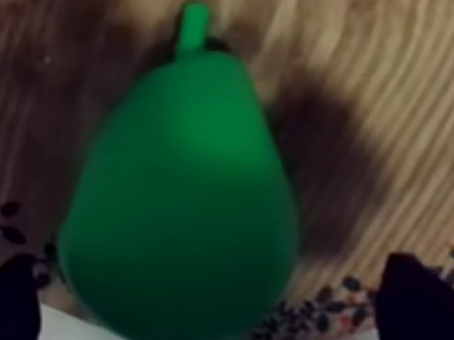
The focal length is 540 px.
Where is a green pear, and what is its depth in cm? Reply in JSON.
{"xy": [177, 214], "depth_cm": 12.0}
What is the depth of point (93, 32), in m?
0.153
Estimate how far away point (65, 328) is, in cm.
19.2
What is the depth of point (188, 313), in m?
0.131
